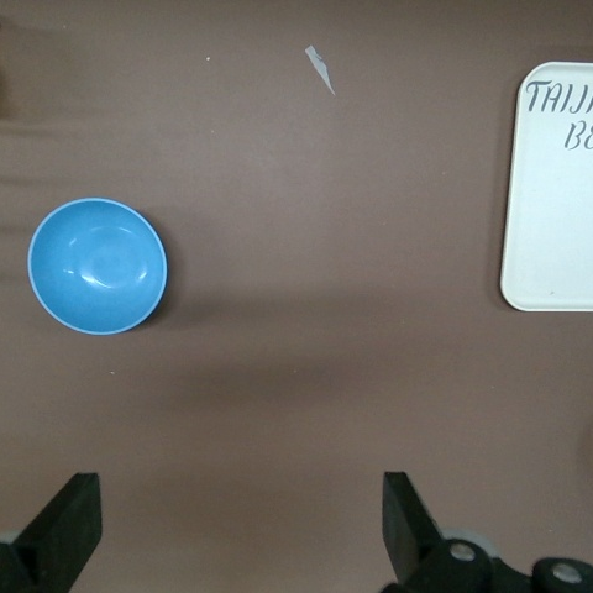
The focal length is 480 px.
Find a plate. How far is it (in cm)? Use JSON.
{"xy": [583, 250], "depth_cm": 53.7}
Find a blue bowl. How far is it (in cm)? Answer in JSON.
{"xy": [98, 262], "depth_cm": 50.9}
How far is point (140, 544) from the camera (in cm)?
57.8
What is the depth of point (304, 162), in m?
0.510
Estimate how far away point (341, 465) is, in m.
0.571
